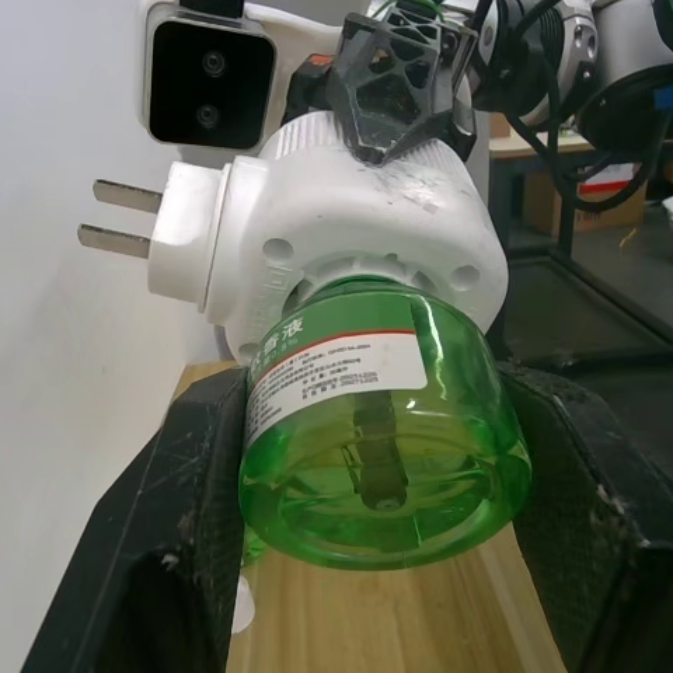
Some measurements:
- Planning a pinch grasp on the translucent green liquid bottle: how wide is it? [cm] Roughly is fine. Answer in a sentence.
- I'd say 4 centimeters.
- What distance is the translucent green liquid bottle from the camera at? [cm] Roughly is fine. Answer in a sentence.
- Its depth is about 7 centimeters.
